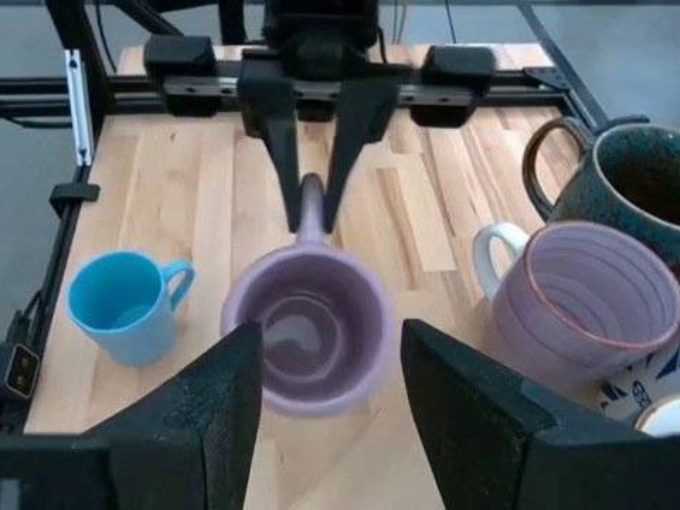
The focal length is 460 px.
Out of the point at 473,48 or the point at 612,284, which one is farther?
the point at 612,284

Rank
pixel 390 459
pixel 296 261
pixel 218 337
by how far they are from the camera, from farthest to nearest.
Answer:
pixel 218 337
pixel 390 459
pixel 296 261

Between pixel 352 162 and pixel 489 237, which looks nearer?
pixel 352 162

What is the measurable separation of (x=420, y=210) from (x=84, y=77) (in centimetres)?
49.8

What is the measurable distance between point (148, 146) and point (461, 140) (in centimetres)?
46.8

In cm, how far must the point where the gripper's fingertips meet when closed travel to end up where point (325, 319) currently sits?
13.2

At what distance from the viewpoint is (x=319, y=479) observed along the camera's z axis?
416 mm

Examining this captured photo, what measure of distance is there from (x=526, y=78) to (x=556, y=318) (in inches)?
26.08

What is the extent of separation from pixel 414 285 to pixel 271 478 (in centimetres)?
26.6

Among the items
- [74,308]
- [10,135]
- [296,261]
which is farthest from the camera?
[10,135]

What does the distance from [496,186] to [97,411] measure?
22.56 inches

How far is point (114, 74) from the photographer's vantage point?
688 mm

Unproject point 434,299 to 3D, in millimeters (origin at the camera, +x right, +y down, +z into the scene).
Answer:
(107, 52, 546)

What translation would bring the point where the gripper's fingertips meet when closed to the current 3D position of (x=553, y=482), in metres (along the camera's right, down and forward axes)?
(0.026, 0.008, -0.052)

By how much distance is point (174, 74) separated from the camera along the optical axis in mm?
233

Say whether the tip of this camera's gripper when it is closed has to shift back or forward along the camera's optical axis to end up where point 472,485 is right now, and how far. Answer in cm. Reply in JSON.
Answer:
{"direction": "back", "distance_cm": 3.4}

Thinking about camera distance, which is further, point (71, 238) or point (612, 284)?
point (71, 238)

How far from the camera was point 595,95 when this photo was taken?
245.0 cm

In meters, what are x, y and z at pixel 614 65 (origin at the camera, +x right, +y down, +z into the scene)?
(1.471, -1.023, 2.622)

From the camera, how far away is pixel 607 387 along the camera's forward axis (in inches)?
13.01

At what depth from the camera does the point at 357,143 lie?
9.17 inches

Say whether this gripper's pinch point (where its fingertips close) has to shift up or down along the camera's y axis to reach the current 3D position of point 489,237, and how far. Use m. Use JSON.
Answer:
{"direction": "up", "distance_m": 0.031}

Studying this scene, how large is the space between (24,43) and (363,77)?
272.5cm

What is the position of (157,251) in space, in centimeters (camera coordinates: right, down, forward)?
(-22.3, -0.4, 54.1)

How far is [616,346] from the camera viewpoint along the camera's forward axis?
0.829 feet

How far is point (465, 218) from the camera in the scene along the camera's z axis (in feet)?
2.050

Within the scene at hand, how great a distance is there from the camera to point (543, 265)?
31.6 centimetres
